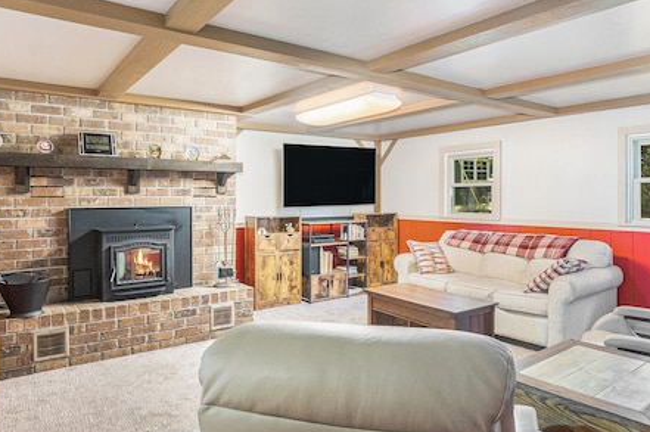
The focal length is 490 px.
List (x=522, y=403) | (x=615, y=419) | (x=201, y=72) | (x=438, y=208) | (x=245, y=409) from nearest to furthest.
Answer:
(x=245, y=409), (x=615, y=419), (x=522, y=403), (x=201, y=72), (x=438, y=208)

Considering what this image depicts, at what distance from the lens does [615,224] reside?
14.6 feet

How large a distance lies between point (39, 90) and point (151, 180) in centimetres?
113

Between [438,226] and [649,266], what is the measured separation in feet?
8.77

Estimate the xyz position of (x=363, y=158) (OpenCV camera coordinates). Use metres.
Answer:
(0.57, -0.83, 7.00)

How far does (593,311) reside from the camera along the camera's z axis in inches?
163

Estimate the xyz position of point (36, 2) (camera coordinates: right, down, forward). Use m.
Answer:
(-1.22, -0.91, 2.25)

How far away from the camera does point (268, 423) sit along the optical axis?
3.31ft

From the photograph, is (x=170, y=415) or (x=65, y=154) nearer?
(x=170, y=415)

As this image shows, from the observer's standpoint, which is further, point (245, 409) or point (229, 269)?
point (229, 269)

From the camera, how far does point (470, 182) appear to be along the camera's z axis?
601 cm

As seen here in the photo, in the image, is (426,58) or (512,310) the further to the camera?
(512,310)

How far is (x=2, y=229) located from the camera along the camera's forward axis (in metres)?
4.30

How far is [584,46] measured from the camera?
2.84m

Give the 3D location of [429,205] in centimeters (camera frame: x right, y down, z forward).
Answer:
(144, -14, 653)

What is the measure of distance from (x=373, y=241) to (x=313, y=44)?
4.10m

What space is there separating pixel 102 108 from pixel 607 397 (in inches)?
179

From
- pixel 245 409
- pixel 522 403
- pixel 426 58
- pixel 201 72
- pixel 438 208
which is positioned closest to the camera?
pixel 245 409

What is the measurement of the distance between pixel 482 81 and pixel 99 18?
2669 millimetres

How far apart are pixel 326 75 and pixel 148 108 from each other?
2094 millimetres

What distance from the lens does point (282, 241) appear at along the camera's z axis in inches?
234

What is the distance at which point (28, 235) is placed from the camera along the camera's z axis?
4.40m

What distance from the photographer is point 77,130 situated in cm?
457
